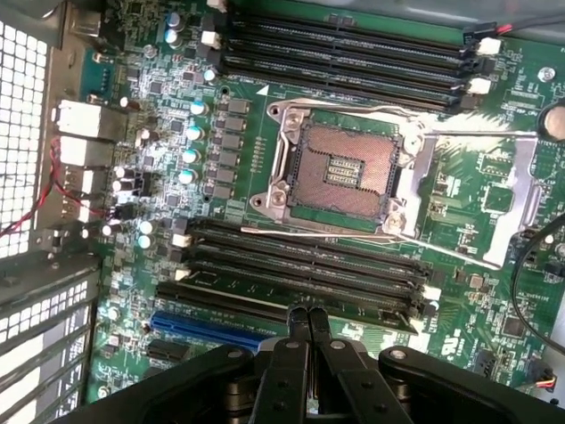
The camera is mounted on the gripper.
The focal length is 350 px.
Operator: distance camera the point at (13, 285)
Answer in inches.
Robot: 7 in from the camera.
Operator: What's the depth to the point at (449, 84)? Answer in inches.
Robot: I'd say 8 in.
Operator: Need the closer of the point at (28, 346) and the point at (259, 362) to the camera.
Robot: The closer one is the point at (259, 362).
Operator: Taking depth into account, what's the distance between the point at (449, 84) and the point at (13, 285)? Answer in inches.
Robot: roughly 10 in
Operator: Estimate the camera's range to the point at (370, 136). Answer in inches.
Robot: Looks like 8 in.
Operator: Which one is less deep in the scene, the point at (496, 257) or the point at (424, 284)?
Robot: The point at (496, 257) is in front.
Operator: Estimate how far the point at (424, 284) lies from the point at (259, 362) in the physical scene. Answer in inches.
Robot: roughly 5 in
